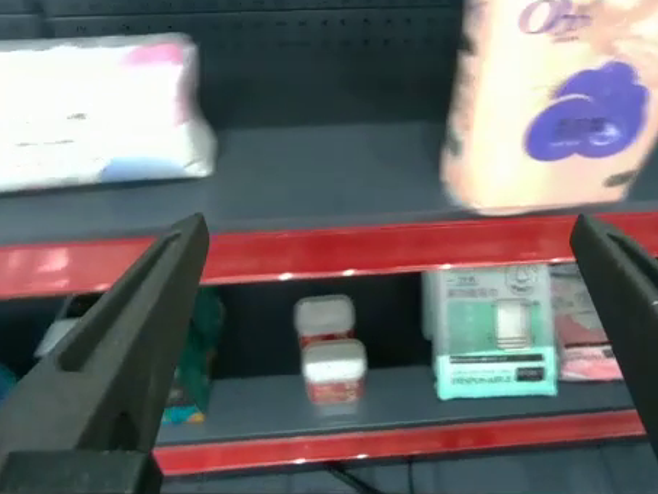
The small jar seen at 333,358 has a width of 81 millimeters.
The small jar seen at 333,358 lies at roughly 633 millimeters from the camera.
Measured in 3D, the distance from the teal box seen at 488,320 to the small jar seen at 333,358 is 232 millimeters.
